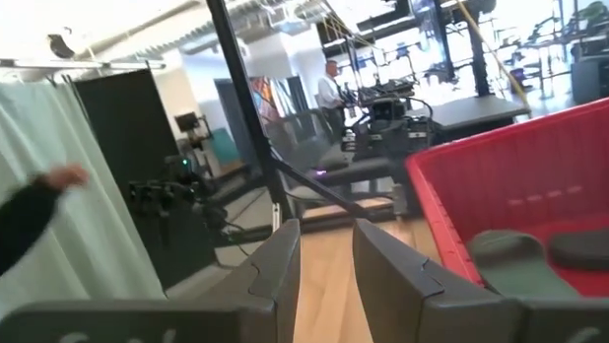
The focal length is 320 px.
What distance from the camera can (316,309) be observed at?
0.588 metres

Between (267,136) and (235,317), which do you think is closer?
(235,317)

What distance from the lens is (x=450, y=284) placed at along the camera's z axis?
6.3 cm

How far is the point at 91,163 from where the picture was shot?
76.75 inches

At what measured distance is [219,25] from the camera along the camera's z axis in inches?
30.10

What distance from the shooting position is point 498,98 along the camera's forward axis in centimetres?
124.4

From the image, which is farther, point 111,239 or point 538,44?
point 538,44

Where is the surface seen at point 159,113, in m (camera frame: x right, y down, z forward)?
(-1.038, -0.411, 2.272)

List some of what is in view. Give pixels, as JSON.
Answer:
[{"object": "dark sleeve", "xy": [23, 217]}, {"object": "person", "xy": [326, 83]}]

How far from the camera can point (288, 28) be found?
4561mm

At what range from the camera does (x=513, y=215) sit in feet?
2.000

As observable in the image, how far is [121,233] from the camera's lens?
82.89 inches

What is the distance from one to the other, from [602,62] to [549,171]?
14.023ft

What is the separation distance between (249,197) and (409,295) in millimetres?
1075

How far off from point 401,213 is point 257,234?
17.01 inches

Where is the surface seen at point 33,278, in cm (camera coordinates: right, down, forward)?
(-137.7, 54.5, 159.3)

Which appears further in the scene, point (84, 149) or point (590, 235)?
point (84, 149)

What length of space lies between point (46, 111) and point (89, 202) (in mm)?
560
